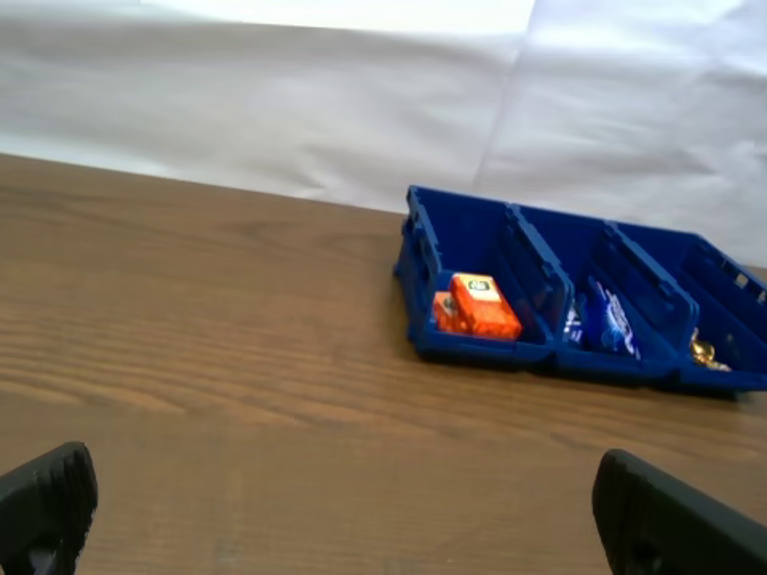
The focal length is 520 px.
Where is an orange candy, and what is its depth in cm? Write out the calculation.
Position in the image: (481, 305)
Edges: (461, 274), (500, 338)
Size in the image = √((500 − 461)² + (338 − 274)²) = 75 px
Real size ≈ 6.0 cm
Depth = focal length × real size ÷ size in the image = 520 × 6.0 ÷ 75 = 41.6 cm
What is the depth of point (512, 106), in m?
0.549
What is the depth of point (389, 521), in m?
0.276
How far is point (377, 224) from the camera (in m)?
0.590
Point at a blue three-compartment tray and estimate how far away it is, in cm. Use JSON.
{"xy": [460, 218], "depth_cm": 48.4}
